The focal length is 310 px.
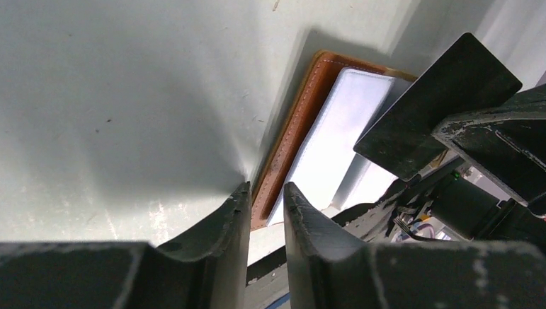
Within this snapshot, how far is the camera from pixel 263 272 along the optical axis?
8.58 inches

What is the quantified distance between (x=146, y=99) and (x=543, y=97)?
0.704 ft

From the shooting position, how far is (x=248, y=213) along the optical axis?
0.130m

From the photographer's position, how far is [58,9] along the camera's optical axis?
68mm

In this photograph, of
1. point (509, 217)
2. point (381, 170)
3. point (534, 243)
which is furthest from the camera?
point (509, 217)

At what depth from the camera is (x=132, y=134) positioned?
97 millimetres

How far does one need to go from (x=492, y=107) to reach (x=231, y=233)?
0.179m

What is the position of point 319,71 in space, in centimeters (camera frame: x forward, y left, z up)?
(13.1, -2.0, 3.6)

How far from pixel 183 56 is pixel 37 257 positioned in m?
0.074

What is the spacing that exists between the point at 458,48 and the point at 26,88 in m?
0.185

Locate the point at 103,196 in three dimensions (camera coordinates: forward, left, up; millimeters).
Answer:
(102, 58, -14)

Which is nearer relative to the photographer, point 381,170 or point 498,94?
point 498,94

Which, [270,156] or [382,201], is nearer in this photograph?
[270,156]

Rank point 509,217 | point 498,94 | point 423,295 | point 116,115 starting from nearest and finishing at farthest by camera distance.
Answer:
point 423,295, point 116,115, point 498,94, point 509,217

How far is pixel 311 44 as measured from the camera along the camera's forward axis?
126 millimetres

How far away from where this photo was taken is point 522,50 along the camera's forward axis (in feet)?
1.112

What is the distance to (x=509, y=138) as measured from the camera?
7.09 inches

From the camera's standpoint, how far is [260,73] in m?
0.117

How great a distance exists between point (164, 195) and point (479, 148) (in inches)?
7.13

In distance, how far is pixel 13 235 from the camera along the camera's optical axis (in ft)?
0.296

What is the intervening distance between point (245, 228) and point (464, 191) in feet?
1.154

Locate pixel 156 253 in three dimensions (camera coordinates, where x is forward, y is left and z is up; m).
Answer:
(0.036, 0.014, -0.012)

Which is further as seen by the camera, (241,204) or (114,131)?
(241,204)
